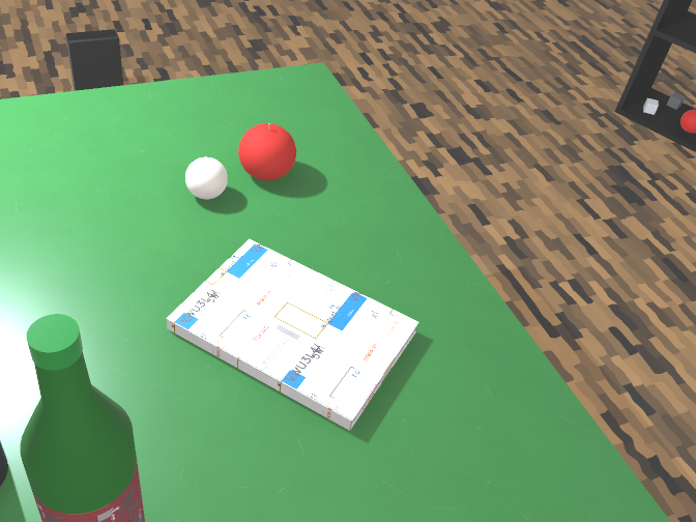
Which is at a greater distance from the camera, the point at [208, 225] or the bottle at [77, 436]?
the point at [208, 225]
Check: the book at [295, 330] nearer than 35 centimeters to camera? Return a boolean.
false
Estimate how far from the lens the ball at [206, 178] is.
around 96.2 centimeters
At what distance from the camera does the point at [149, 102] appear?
around 115.3 centimeters
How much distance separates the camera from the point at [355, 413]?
around 76.1 centimeters
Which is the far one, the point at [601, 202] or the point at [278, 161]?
the point at [601, 202]
